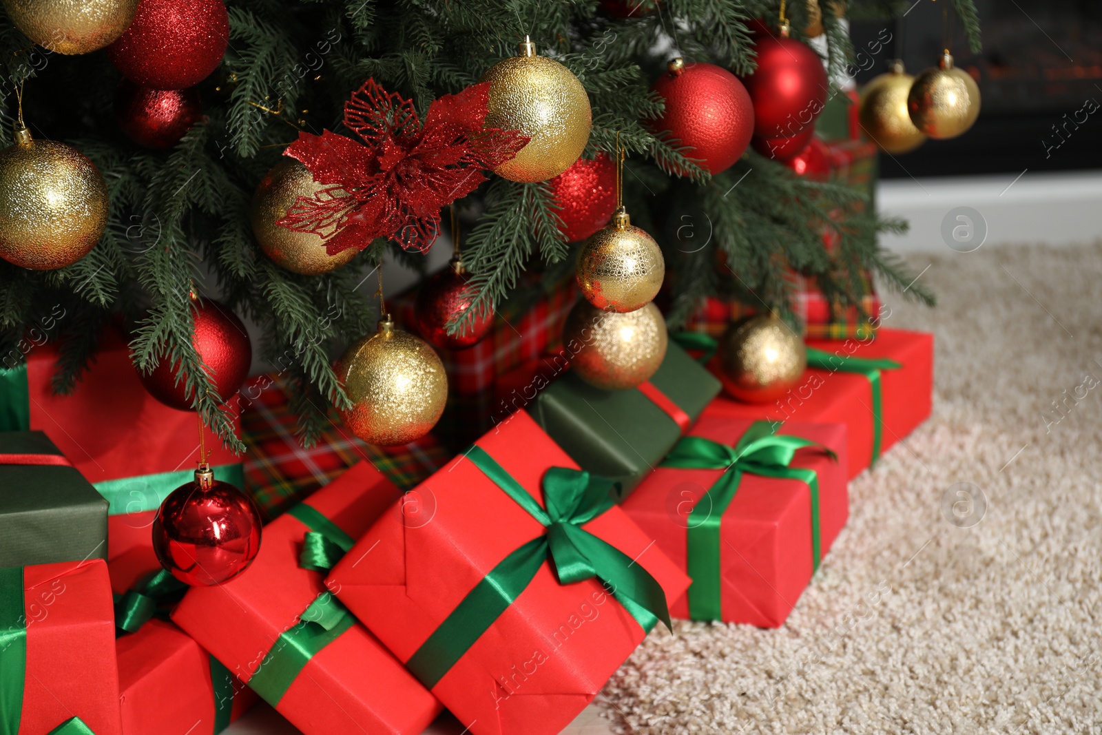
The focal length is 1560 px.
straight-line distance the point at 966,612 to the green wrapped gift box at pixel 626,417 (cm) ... 29
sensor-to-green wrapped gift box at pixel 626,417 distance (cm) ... 122
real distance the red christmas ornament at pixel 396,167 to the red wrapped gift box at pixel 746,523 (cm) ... 38
